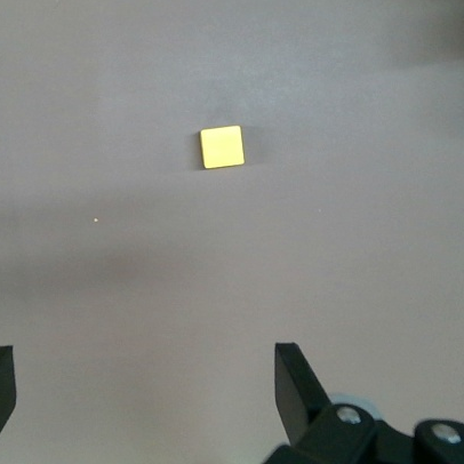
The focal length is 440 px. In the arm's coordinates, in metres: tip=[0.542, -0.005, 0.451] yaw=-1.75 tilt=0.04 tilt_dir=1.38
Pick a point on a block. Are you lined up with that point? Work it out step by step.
Block: pixel (222, 149)
Going straight down, the gripper lands at: (177, 196)
Gap right in the picture: about 0.059 m
Gap up in the picture: about 0.065 m
Picture right, in the arm's axes = (cos(yaw), sin(yaw)) = (cos(-1.75), sin(-1.75)) = (-0.178, -0.984)
Picture up, in the arm's axes = (-sin(yaw), cos(yaw)) = (0.984, -0.178)
Move = gap right * picture right + gap up * picture up = 0.059 * (-0.178, -0.984) + 0.065 * (0.984, -0.178) = (0.053, -0.070) m
Target = tip + move = (0.542, -0.005) + (0.053, -0.070) = (0.595, -0.075) m
Distance to move = sqrt(0.053^2 + (-0.070)^2) = 0.088 m
Lined up (within 0.02 m)? 0.088 >= 0.02, so no
